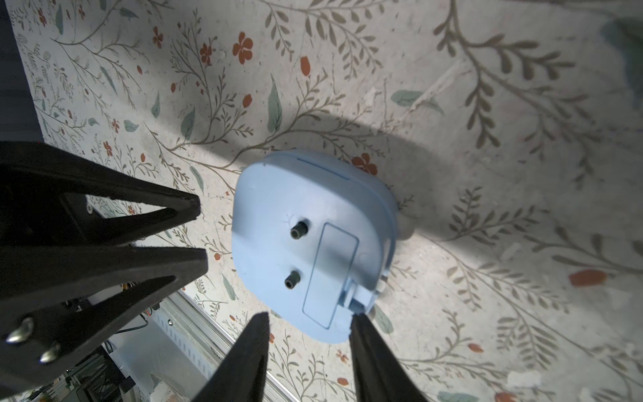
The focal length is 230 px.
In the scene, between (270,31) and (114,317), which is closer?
(114,317)

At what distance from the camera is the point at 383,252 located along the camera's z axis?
3.76 inches

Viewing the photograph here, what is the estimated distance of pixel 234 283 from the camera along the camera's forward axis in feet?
0.737

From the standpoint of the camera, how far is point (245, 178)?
0.384 feet

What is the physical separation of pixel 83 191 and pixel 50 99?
378 millimetres

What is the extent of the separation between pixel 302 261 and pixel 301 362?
144 mm

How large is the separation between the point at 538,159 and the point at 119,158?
37.4cm

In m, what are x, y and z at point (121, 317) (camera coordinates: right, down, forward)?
(-0.086, 0.051, 0.102)

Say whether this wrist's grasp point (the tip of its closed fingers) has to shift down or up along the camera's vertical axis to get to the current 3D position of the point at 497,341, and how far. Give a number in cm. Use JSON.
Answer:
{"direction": "down", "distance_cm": 2.0}

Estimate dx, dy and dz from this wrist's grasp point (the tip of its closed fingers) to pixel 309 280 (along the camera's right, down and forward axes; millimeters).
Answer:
(-2, -11, 20)

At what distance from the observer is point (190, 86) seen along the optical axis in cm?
17.9

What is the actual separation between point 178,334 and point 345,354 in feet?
0.912

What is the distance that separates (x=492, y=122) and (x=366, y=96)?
56 mm

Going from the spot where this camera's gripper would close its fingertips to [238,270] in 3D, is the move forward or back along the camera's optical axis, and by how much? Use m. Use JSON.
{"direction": "forward", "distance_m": 0.048}

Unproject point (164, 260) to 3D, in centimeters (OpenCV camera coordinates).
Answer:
(-6.7, 2.7, 10.3)

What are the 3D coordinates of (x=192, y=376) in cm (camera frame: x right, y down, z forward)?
(-18.5, 25.9, 34.8)

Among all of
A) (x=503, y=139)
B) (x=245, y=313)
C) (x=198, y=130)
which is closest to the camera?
(x=503, y=139)

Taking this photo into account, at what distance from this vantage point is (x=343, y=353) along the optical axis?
176 millimetres

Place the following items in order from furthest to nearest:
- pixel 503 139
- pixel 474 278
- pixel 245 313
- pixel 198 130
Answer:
1. pixel 245 313
2. pixel 198 130
3. pixel 474 278
4. pixel 503 139

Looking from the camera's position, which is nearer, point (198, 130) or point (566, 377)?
point (566, 377)

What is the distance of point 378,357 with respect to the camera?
0.068 metres

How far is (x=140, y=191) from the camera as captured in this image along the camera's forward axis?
12.2 cm

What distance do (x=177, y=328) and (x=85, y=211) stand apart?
0.279 metres

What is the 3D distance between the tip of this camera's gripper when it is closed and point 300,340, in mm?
123

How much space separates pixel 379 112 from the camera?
0.379 feet

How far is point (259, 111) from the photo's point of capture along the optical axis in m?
0.153

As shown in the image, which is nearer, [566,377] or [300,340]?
[566,377]
